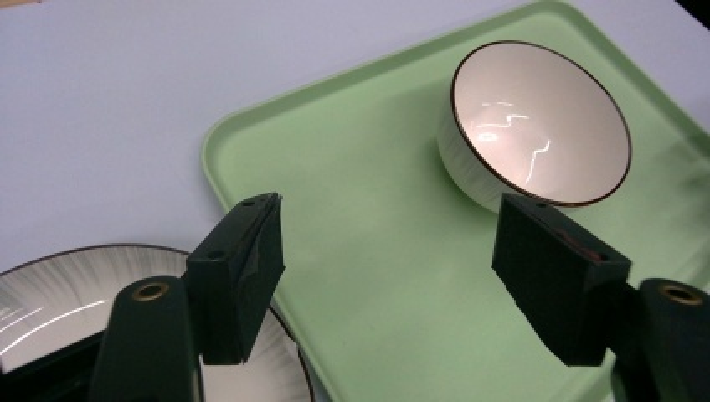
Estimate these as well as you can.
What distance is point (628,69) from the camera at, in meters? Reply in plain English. The distance from the camera to point (628,69) is 0.339 meters.
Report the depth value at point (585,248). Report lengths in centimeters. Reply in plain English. The distance from the camera to point (585,248) is 7.1 centimeters.
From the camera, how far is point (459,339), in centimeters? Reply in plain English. Point (459,339) has a depth from the camera of 21.5 centimeters.
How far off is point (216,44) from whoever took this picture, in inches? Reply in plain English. The range from the camera to point (216,44) is 10.5 inches.
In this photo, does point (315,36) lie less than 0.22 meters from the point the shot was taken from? no
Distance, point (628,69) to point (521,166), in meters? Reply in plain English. Measured point to point, point (628,69) and point (521,166) are 0.195 meters apart.
